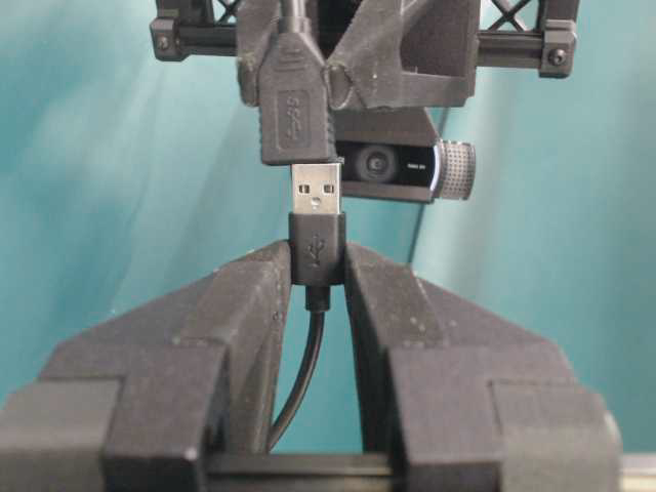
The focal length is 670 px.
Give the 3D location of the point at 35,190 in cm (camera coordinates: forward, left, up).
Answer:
(27.0, 11.7, 2.6)

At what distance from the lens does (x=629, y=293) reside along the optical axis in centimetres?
61.7

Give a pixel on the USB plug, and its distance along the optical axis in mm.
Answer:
(316, 227), 159 mm

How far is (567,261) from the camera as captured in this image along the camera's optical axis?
660mm

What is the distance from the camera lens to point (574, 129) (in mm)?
713

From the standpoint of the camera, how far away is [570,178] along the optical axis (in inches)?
27.25

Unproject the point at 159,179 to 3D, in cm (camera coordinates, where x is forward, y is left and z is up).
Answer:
(33.7, 8.3, 3.8)

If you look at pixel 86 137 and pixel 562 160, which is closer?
pixel 86 137

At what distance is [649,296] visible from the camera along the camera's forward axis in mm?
607

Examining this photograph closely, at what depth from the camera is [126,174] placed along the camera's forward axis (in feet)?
1.037

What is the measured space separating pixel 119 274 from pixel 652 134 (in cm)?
57.0

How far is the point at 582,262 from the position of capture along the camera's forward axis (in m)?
0.652

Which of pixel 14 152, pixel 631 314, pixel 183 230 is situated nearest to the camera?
pixel 14 152

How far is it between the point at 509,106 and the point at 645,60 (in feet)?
0.479

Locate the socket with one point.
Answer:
[298,115]

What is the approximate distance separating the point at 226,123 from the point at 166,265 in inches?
3.73

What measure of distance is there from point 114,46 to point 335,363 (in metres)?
0.312

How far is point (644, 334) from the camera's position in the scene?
596 mm

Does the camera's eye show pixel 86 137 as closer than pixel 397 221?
Yes
